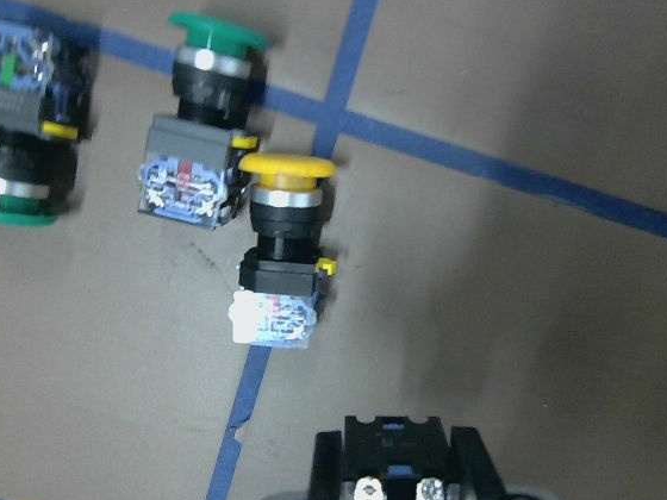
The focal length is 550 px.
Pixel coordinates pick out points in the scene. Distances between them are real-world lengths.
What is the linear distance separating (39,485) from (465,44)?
0.975ft

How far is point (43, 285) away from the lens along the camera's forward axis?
0.875ft

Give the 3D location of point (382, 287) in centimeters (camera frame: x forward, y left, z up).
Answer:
(25.1, -2.3, -1.7)

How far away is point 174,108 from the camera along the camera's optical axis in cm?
24.7

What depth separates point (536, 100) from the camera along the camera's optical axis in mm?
231

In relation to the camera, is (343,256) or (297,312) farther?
(343,256)

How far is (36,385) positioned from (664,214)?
30.4 centimetres

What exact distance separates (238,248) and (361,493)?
0.145m

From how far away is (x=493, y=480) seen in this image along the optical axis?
125 millimetres

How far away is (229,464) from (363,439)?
148mm

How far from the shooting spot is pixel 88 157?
0.834ft

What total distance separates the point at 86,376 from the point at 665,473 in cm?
28.2

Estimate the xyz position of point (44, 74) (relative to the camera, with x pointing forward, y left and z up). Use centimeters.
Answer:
(22.4, 11.4, 6.9)

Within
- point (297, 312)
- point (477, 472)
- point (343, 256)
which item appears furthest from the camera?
point (343, 256)

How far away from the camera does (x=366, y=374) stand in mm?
259

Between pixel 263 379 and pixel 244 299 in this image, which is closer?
pixel 244 299

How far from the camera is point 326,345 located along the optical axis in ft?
0.848

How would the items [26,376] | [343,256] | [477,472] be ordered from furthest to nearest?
[26,376], [343,256], [477,472]

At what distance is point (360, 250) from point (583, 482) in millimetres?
155

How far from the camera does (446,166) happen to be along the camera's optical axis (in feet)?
0.783

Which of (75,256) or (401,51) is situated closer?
(401,51)

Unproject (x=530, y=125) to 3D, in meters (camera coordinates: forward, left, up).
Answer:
(0.233, -0.083, 0.053)

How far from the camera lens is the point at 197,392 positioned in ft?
0.881
